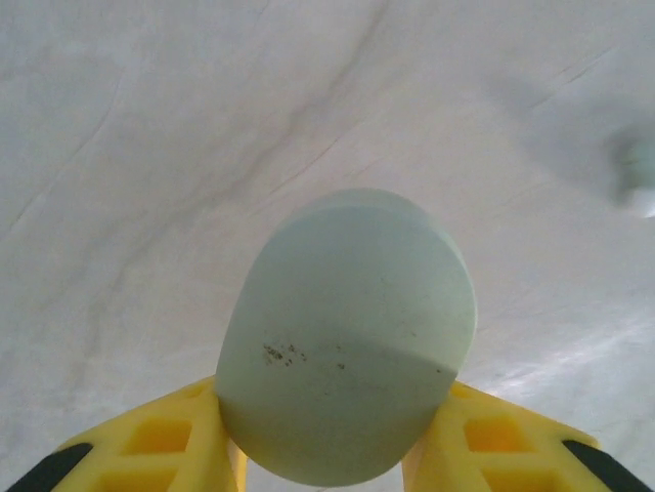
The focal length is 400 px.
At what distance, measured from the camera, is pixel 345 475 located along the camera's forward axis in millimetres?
74

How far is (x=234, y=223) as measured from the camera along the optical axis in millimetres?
155

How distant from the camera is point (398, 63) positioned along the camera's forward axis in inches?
5.86

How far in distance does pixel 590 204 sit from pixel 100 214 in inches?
7.38

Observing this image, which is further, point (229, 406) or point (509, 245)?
point (509, 245)

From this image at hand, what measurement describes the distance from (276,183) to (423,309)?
10.1 centimetres

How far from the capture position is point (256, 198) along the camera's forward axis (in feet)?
0.50

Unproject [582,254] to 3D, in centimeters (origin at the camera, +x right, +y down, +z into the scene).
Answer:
(9.9, 0.3, 15.2)

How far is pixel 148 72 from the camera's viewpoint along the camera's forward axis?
0.497ft

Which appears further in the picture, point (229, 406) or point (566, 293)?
point (566, 293)

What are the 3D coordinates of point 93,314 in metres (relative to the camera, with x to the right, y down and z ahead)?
(-0.091, 0.027, 0.159)

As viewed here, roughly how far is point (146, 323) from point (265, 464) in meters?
0.10

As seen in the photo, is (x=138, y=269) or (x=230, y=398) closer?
(x=230, y=398)

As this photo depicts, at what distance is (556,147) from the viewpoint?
14.9 centimetres

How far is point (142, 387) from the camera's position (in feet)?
0.53

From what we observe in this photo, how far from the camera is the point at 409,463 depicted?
7.9 centimetres

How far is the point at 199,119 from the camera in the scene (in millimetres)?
152

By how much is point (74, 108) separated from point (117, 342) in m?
0.09

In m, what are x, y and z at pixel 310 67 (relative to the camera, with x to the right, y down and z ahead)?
(-0.004, -0.067, 0.150)

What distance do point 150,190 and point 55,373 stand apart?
3.32 inches

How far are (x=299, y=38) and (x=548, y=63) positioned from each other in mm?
93
